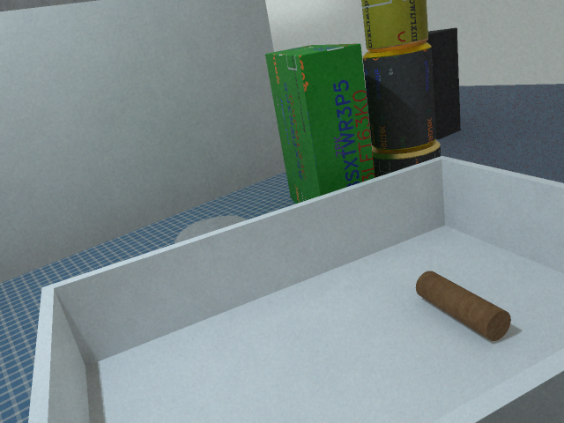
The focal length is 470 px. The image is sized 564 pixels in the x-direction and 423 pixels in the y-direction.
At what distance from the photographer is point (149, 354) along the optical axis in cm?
36.7

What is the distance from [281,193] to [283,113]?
153 mm

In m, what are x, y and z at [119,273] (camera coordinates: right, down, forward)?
(-0.125, 0.048, 0.358)

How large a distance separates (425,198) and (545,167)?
2.392m

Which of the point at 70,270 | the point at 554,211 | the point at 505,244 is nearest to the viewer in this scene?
the point at 554,211

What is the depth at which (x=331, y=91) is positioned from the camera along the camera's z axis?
0.439 m

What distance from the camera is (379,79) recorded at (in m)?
0.502

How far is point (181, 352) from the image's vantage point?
14.23 inches

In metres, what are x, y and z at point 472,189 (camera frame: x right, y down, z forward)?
(0.178, -0.021, 0.434)

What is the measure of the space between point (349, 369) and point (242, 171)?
53.0 centimetres

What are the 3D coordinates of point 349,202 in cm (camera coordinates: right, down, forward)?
(6.2, -0.9, 42.9)

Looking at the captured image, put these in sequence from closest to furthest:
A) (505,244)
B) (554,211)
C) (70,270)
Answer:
(554,211), (505,244), (70,270)

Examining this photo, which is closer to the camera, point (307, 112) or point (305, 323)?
point (305, 323)

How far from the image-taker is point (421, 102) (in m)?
0.503

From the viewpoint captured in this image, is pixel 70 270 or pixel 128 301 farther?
pixel 70 270

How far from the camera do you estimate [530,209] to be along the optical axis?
0.382m

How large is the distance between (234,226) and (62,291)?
139mm

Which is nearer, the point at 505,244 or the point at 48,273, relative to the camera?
the point at 505,244

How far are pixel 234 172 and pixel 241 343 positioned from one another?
1.526 feet

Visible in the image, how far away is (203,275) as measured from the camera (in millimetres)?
388

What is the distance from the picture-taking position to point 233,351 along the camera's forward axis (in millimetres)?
352

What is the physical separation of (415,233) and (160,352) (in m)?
0.269

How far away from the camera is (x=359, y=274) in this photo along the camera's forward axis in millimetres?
424
